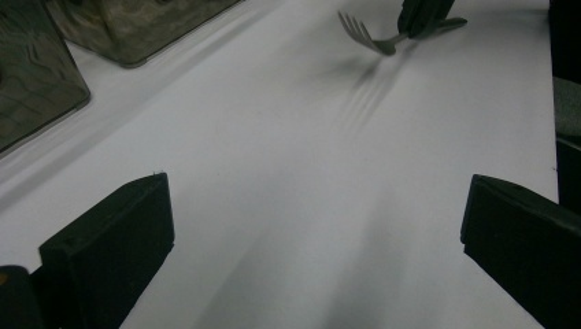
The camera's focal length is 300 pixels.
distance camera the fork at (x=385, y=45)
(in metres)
0.235
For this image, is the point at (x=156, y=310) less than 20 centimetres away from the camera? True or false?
true
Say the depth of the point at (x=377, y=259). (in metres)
0.137
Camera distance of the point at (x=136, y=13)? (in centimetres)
18.6
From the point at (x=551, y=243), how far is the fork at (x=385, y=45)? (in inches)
8.2
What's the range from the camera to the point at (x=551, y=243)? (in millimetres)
61
